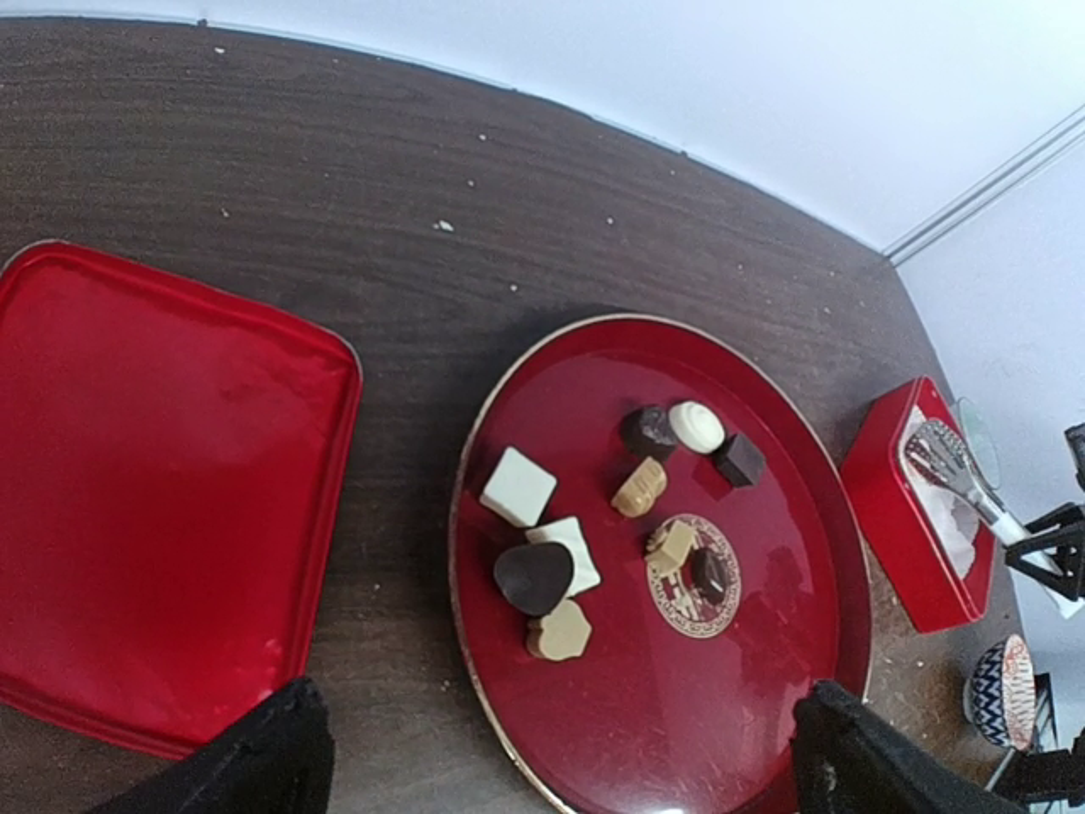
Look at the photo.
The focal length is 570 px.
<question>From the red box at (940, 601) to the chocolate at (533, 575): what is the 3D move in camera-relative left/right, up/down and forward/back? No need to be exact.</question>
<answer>left 13 in, up 3 in and back 6 in</answer>
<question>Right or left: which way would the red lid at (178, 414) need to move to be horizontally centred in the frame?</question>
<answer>right</answer>
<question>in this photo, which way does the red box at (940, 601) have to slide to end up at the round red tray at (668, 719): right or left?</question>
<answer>left</answer>
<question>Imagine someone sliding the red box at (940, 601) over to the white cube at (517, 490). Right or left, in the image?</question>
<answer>left</answer>
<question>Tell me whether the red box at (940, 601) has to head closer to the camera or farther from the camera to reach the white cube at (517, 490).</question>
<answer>closer</answer>
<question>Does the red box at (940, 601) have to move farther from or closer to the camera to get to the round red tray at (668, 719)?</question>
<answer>closer</answer>
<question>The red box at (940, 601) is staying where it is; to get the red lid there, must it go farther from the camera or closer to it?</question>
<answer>farther</answer>
